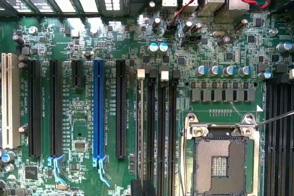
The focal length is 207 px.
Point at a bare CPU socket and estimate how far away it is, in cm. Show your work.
Location: (221, 165)
Edge pixels: (195, 166), (244, 167)
Span in pixels = sqrt((244 - 195)^2 + (167 - 166)^2) = 49 px
Real span ≈ 4.9 cm
Distance from the camera = focal length * real span / span in pixels = 207 * 4.9 / 49 = 20.7 cm
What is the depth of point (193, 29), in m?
0.190
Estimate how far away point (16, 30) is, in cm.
19.7
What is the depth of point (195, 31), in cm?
19.4
